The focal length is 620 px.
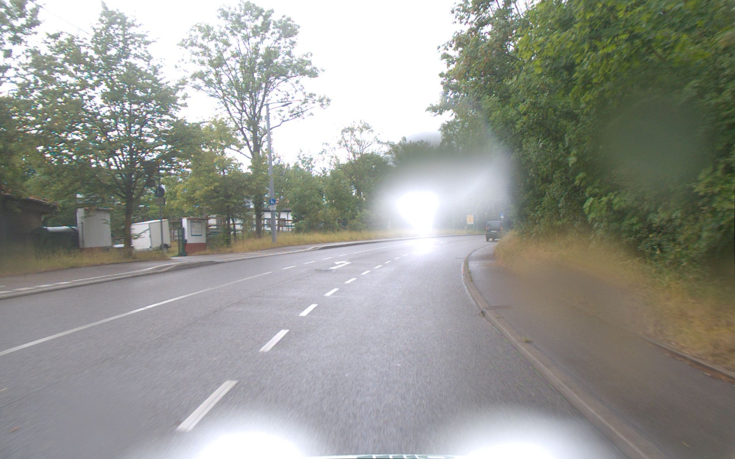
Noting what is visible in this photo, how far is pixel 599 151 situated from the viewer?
14666 mm

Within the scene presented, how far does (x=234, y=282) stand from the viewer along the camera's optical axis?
15504 millimetres

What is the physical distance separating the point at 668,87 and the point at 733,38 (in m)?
3.71

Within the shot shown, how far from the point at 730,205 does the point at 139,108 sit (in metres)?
21.6

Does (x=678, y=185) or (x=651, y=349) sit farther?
(x=678, y=185)

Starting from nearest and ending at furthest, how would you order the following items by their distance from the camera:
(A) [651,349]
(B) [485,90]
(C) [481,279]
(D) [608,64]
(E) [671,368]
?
(E) [671,368] < (A) [651,349] < (D) [608,64] < (C) [481,279] < (B) [485,90]

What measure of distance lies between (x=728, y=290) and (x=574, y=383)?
3.56m

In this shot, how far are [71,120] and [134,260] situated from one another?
18.1 feet

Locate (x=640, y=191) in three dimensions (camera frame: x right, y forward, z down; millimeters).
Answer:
(5294, 12244, -643)

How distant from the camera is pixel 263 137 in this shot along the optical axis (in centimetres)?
4374

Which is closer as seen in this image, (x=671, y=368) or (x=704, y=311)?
(x=671, y=368)

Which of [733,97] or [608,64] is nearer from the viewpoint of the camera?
[733,97]

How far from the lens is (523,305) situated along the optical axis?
10742mm

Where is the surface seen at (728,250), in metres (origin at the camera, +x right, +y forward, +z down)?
(4.84, 8.43, 0.32)

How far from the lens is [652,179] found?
33.6 ft

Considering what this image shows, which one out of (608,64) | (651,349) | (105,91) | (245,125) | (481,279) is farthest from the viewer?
(245,125)

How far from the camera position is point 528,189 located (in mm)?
20353

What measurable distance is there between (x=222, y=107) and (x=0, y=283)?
2609 cm

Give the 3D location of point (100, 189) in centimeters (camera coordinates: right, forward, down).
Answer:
(-1008, 2277, -127)

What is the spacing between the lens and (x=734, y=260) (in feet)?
27.6

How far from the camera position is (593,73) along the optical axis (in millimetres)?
10631

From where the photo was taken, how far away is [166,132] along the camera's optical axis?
24.3 meters

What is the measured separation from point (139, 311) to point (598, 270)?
26.9 ft
